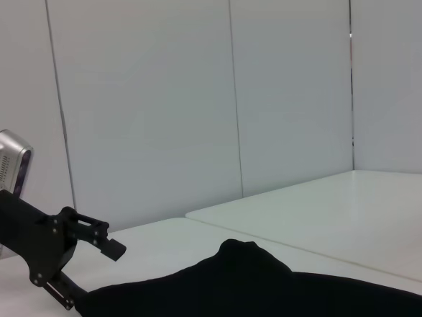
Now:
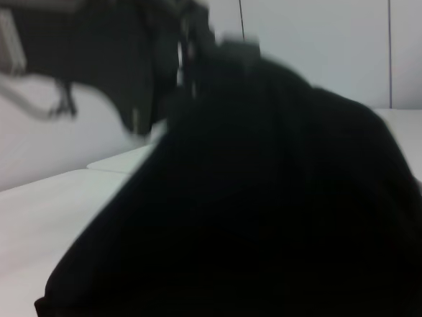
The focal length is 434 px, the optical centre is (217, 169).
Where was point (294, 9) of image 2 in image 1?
[410, 68]
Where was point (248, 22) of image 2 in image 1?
[357, 79]
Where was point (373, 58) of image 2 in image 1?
out of view
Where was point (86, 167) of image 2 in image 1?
[184, 216]
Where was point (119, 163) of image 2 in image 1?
[216, 216]
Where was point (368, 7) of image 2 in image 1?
out of view
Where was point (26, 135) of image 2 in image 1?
[134, 182]
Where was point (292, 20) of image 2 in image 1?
[408, 79]
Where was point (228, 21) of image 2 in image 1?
[337, 77]
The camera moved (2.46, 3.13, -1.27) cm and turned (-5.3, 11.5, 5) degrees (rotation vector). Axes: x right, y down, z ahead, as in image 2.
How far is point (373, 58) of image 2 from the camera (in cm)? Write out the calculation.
Same point in image 1: out of view, so can't triangulate
Depth by eye ≈ 101.6 cm
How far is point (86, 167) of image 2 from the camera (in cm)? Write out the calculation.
Same point in image 1: (184, 216)
Lens distortion: small
Without the rotation = (184, 216) rotated by (5.3, -11.5, -5) degrees = (97, 183)
Shift in y = 183 - 167 = 16 px
Pixels from centre = 183 - 169 = 14 px
Depth = (focal length · move down - pixels from centre · move ahead) / shift = (434 · 3.13 - 14 · (-1.27)) / 16 = (1358.42 - (-17.78)) / 16 = 1376.2 / 16 = 86.0 cm
